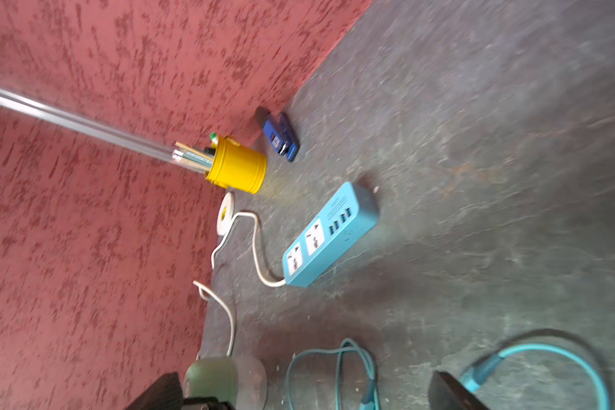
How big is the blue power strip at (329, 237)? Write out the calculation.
Actual size: about 15.7 cm
Edges: (289, 284), (369, 192)
Size in pixels = sqrt((369 - 289)^2 + (284 - 192)^2) = 122 px
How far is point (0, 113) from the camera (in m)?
0.68
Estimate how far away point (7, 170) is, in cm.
67.1
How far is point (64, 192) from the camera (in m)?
0.72
